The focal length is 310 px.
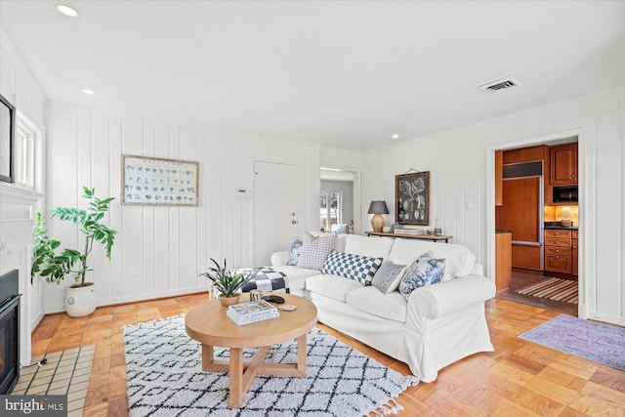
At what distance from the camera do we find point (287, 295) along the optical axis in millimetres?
2533

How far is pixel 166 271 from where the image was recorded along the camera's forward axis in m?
4.12

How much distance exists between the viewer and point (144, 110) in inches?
147

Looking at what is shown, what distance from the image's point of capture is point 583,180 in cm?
331

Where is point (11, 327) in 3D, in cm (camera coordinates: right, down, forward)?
(-195, 77, 200)

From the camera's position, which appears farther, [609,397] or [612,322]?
[612,322]

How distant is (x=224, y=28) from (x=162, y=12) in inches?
14.6

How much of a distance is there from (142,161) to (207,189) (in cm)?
89

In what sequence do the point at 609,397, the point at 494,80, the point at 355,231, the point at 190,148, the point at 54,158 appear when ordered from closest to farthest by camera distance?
the point at 609,397 → the point at 494,80 → the point at 54,158 → the point at 190,148 → the point at 355,231

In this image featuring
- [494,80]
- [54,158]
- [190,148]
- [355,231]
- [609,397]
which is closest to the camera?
[609,397]

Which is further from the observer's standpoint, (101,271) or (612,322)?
(101,271)

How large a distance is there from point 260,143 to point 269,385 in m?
3.70

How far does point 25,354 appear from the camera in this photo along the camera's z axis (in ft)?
7.40

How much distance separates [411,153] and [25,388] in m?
5.29

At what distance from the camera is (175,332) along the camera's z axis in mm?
2889

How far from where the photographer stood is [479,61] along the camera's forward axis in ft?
8.21

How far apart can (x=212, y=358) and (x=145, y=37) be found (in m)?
2.31

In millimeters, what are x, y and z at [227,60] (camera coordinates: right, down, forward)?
(-688, -1196, 2490)

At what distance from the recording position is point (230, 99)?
335 centimetres

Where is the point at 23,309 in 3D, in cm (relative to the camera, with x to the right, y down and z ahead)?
(-213, 74, 229)

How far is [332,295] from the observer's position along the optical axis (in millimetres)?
2939

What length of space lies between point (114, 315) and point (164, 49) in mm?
2832
